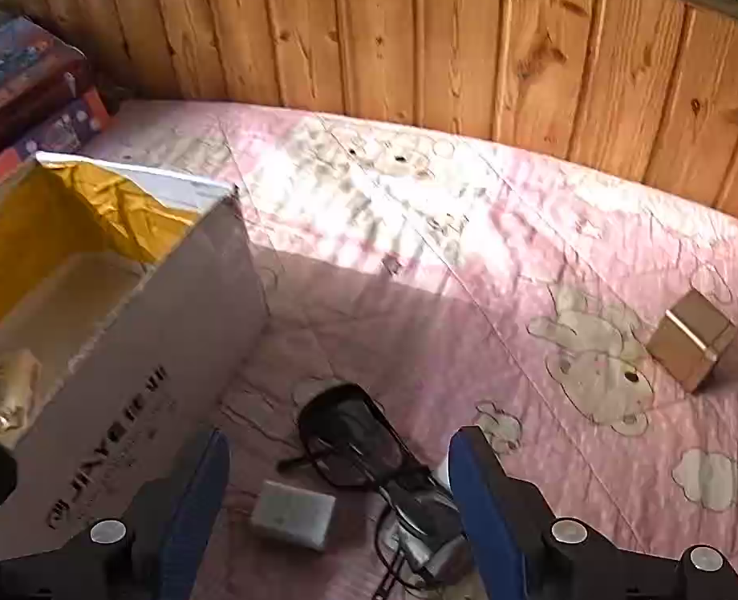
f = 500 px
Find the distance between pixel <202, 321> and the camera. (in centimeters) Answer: About 27.0 cm from the camera.
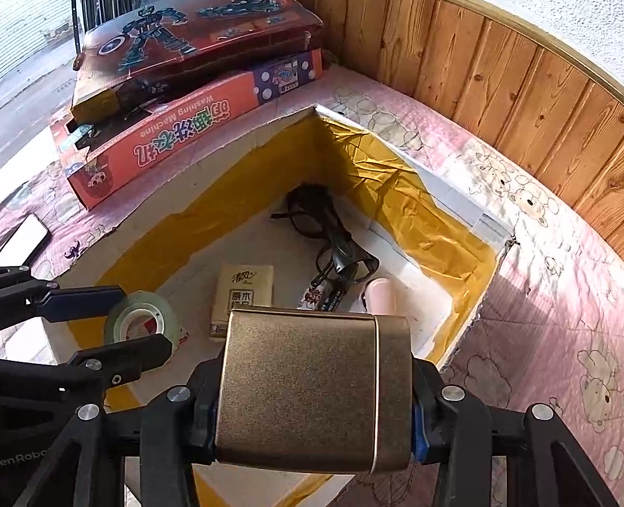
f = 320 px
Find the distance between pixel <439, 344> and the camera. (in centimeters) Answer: About 21.3 cm from the camera.
